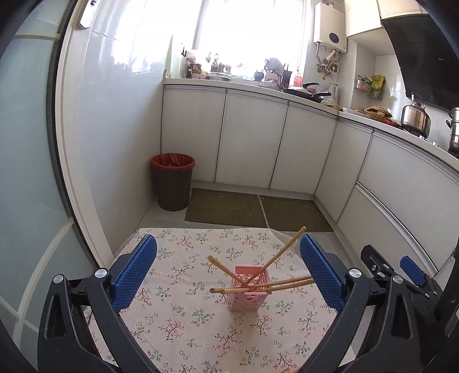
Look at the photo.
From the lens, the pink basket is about 12.6 inches away.
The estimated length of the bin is 14.5 inches.
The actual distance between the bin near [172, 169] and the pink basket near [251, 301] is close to 29.4 inches.
